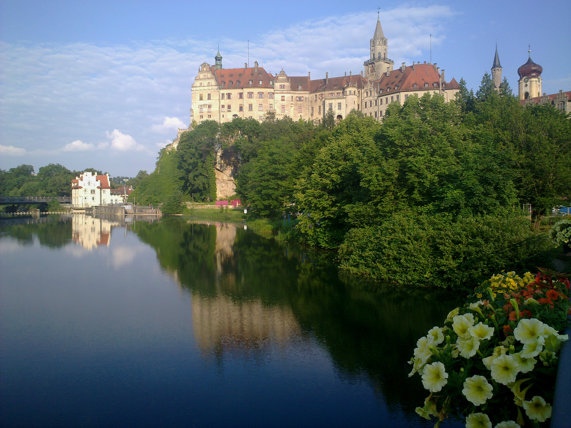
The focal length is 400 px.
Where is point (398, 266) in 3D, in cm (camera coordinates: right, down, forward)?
(570, 263, 2031)

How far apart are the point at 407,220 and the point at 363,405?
43.6ft

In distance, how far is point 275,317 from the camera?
15922 millimetres

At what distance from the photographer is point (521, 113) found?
31.1m

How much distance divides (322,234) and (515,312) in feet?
90.9

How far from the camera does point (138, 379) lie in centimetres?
1080

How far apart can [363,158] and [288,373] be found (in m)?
17.8

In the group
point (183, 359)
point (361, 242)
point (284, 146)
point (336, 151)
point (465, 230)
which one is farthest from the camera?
point (284, 146)

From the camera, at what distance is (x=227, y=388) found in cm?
1028

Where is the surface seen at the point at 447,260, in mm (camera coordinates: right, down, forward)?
(7305, 2101, 18188)

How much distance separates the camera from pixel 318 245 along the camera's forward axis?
3372 centimetres

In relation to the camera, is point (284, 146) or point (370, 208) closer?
point (370, 208)

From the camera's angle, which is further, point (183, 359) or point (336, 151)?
point (336, 151)

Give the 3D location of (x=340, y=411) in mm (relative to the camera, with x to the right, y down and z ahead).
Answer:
(1253, 4532, 9266)

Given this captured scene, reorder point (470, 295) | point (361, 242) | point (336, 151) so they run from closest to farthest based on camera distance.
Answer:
point (470, 295)
point (361, 242)
point (336, 151)

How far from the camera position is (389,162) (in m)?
24.0

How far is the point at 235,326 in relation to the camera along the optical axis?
14.8 meters

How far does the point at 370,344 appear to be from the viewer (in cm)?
1290

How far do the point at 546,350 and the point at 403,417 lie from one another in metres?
6.54

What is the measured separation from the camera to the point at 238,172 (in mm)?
67312

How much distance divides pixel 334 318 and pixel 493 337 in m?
12.0

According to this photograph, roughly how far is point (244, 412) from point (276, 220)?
39277 millimetres

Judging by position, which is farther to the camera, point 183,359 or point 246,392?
point 183,359
